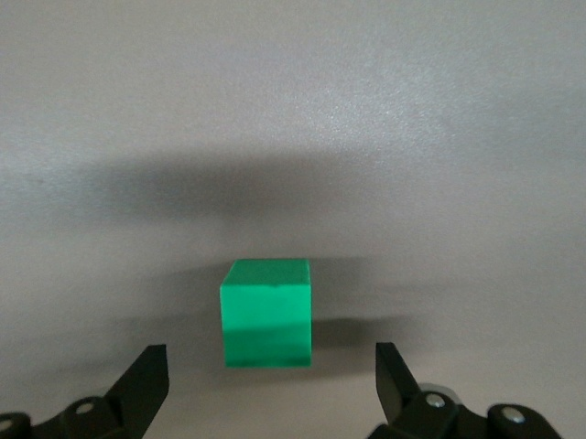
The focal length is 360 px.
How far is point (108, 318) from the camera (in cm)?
17.7
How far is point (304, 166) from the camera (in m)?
0.162
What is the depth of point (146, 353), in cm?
13.9
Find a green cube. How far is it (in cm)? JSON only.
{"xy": [268, 311], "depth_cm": 13.8}
